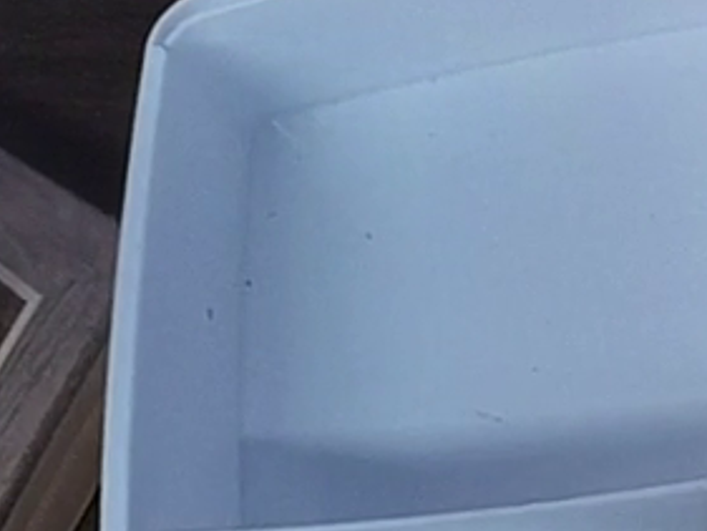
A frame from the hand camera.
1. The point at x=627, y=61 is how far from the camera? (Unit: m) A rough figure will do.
I'd say 0.17 m.
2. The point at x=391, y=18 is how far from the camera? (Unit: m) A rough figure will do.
I'd say 0.17 m.
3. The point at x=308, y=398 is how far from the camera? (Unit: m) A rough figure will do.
I'd say 0.17 m.
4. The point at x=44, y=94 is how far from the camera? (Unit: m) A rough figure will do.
I'd say 0.24 m.
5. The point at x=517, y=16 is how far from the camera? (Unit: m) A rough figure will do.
I'd say 0.17 m.
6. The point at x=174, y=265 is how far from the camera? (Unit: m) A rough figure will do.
I'd say 0.16 m.
